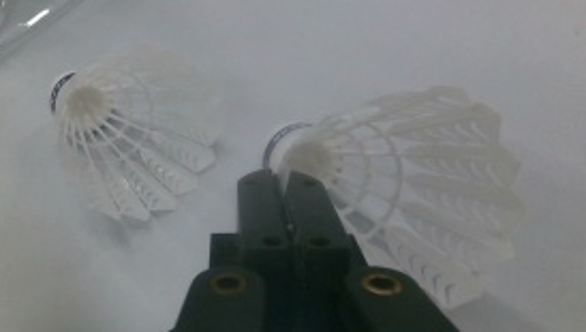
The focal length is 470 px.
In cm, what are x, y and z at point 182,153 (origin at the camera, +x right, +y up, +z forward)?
(-4.6, 0.5, 18.9)

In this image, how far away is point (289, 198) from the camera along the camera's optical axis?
0.101 meters

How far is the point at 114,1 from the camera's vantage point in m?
0.259

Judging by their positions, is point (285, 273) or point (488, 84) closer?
point (285, 273)

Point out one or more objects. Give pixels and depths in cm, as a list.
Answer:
- white feathered shuttlecocks (131, 133): 19.2 cm

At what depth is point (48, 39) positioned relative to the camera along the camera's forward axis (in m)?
0.247

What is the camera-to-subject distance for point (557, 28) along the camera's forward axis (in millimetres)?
203

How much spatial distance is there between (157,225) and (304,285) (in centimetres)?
10.7

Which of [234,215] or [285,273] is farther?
[234,215]

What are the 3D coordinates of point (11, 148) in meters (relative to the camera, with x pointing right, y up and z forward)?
(-0.132, 0.008, 0.204)

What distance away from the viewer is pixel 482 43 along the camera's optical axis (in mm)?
203

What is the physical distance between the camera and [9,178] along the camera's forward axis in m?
0.194

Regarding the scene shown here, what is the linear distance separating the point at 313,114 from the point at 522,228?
0.085 metres

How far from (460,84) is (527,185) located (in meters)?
0.049

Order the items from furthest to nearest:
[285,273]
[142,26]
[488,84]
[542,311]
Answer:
[142,26]
[488,84]
[542,311]
[285,273]

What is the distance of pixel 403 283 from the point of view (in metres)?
0.073

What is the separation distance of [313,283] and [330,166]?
78mm

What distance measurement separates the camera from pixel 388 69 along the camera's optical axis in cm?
20.2
